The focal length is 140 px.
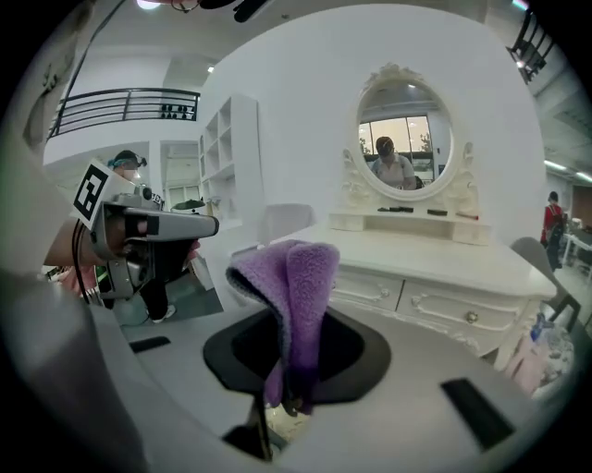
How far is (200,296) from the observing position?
1291 millimetres

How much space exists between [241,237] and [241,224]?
10.4 cm

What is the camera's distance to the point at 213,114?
1.528m

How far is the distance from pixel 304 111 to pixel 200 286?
205.9 centimetres

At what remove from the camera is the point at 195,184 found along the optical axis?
3479 millimetres

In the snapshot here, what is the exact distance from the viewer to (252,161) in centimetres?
108.2

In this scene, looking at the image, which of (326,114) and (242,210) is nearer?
(326,114)

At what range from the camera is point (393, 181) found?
1.848 feet

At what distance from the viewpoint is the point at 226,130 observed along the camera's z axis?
954mm

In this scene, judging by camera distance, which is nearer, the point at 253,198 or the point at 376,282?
the point at 376,282

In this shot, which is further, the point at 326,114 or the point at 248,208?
the point at 248,208

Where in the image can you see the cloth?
(293, 305)

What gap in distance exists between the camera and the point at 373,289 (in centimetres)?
34.6

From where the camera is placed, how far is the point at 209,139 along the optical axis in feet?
4.266

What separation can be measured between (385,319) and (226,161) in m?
1.529

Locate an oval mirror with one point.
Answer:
(406, 139)

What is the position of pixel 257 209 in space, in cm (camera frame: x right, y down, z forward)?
(-36.1, -19.9, 116.7)

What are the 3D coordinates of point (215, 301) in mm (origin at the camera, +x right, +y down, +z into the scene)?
(-863, 713, 1214)

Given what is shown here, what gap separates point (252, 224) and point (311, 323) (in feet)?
3.755
